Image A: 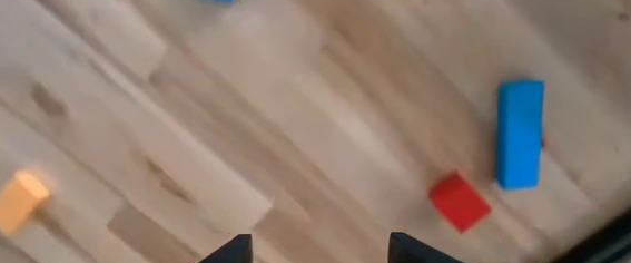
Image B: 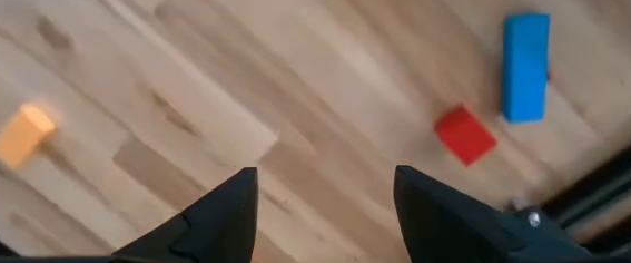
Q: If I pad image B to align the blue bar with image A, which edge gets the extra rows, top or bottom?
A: Top
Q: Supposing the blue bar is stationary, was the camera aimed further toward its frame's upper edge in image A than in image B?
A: Yes
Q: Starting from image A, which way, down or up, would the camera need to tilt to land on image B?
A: Down
